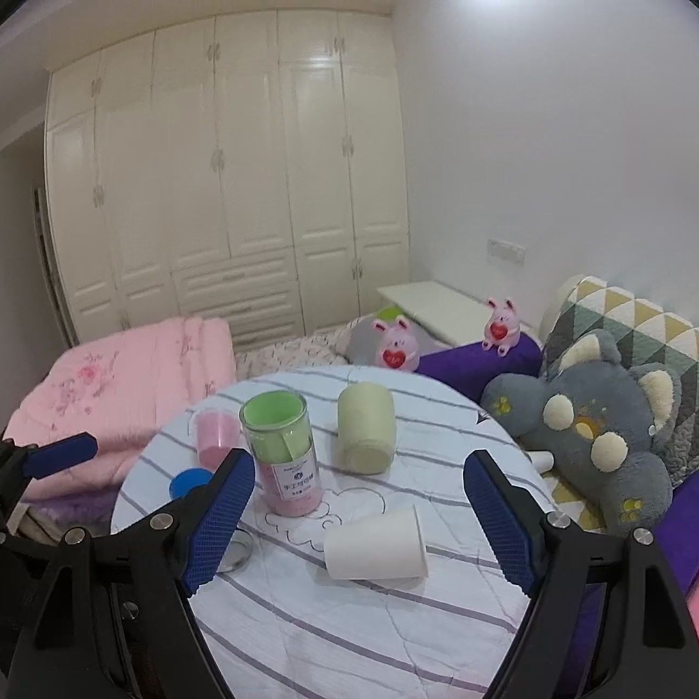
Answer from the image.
**Question:** If the image were cropped to keep only x >= width / 2, would the part of the grey plush cushion at pixel (595, 436) be cut out?
**Answer:** no

**Question:** If the pale green cup at pixel (366, 428) and the pink cup at pixel (214, 437) swapped places, on which side of the pink cup at pixel (214, 437) would the pale green cup at pixel (366, 428) then be in the image, right or left?
**Answer:** left

**Question:** Splitting the image down the middle and listing items per half, on which half's list, left or right, does the grey plush cushion at pixel (595, 436) not appear?
**Answer:** left

